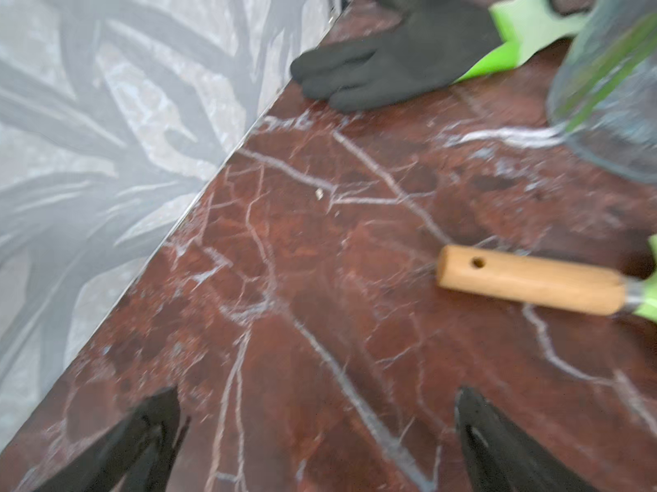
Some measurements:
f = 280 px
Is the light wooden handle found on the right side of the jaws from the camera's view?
yes
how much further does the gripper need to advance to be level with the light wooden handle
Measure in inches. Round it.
about 2 inches
